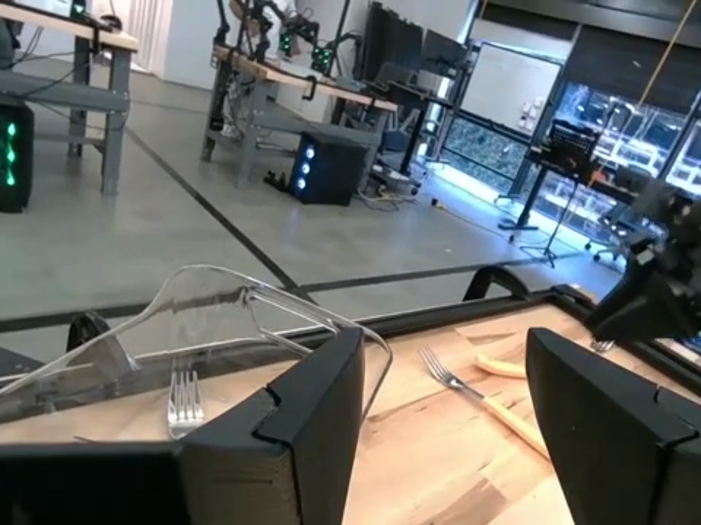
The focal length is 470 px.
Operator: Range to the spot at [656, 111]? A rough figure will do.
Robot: 12 ft
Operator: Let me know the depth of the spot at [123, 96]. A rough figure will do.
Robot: 8 ft
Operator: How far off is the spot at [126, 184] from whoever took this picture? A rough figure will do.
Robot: 9 ft
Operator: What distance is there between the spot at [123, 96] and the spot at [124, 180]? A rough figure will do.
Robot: 2 ft
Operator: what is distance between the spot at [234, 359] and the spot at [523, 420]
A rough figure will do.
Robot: 1 ft
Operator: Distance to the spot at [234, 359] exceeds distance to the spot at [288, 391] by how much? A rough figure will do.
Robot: 1 ft
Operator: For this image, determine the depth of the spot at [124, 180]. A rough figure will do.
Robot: 9 ft
